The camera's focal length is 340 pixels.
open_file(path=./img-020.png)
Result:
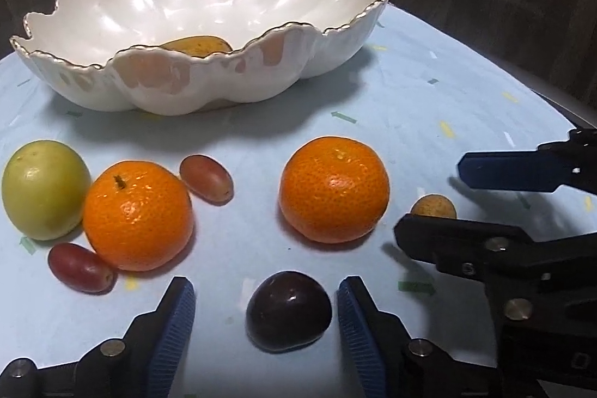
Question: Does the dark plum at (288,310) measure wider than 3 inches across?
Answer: No

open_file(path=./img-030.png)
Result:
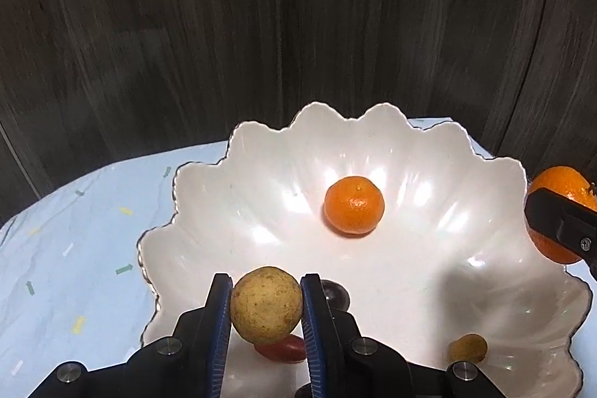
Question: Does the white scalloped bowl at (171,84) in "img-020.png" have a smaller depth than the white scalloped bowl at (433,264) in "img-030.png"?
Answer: Yes

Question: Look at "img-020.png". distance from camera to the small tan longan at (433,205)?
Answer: 5.0 inches

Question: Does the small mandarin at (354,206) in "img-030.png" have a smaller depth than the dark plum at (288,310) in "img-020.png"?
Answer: No

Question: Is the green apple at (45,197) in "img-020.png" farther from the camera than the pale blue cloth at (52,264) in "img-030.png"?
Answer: No

